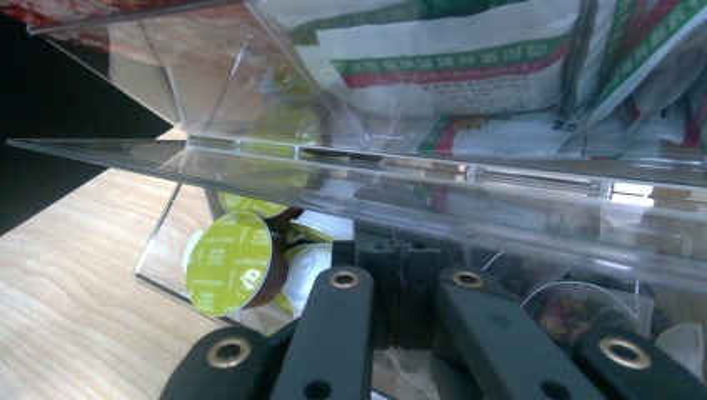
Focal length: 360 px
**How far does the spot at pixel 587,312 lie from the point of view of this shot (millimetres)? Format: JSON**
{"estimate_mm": 133}

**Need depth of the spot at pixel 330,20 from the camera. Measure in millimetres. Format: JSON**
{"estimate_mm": 90}

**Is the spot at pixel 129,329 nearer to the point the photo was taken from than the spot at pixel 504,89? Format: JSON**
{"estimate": false}

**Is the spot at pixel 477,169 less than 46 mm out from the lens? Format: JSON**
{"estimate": false}

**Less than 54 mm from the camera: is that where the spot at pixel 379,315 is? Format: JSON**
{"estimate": false}

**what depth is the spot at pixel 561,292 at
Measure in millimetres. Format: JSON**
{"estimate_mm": 147}

